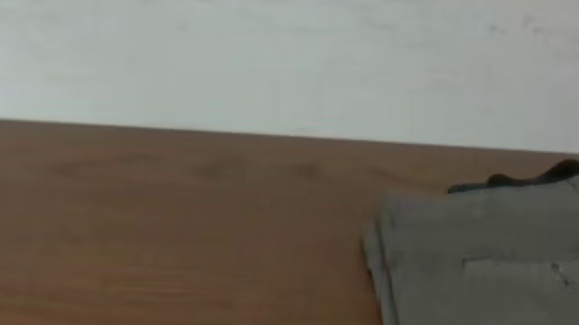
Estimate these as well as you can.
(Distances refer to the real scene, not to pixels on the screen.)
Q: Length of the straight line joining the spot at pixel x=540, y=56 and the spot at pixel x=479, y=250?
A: 30.5 centimetres.
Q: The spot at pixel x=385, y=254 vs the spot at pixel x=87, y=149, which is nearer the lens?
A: The spot at pixel x=385, y=254.
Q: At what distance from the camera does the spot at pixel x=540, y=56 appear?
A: 60.0 centimetres.
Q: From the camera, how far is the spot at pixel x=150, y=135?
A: 58.9 centimetres.
